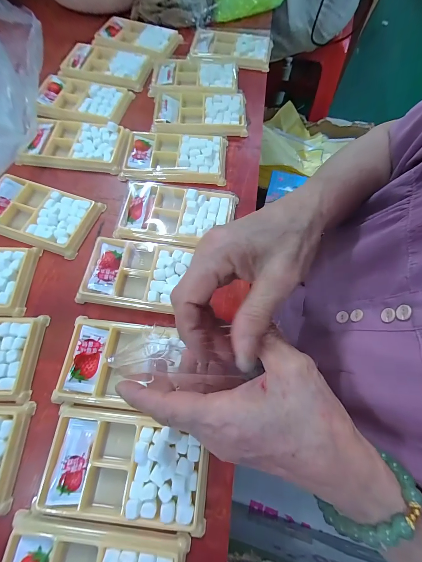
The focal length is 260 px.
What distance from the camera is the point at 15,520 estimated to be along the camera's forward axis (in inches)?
7.85

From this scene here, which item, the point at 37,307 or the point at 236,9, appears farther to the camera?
the point at 236,9

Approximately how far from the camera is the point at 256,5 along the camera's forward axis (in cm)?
47.3

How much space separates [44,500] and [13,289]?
0.192m

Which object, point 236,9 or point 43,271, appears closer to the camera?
point 43,271

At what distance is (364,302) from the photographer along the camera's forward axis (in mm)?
243

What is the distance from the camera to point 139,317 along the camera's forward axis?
0.876 feet

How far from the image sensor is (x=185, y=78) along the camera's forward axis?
0.408 metres

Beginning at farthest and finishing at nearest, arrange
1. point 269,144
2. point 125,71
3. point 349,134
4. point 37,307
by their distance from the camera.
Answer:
point 349,134 > point 269,144 > point 125,71 > point 37,307

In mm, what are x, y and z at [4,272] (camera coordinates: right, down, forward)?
(-217, -8, 270)

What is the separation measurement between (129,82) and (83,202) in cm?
23.1

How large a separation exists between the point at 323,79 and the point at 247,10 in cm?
70.0

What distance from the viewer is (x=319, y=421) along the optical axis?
137 mm

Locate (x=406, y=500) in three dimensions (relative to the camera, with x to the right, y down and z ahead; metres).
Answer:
(0.110, 0.123, 0.144)

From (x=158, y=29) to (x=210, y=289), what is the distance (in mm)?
518

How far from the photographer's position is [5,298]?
26.2 centimetres

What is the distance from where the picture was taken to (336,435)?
13.5 centimetres

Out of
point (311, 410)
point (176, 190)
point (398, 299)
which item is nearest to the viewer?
point (311, 410)

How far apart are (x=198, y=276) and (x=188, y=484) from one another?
0.173 metres

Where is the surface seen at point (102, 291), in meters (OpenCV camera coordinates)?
(-0.114, 0.011, 0.270)

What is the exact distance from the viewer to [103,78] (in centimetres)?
39.6

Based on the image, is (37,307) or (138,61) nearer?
(37,307)

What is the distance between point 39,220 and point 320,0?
92.5cm
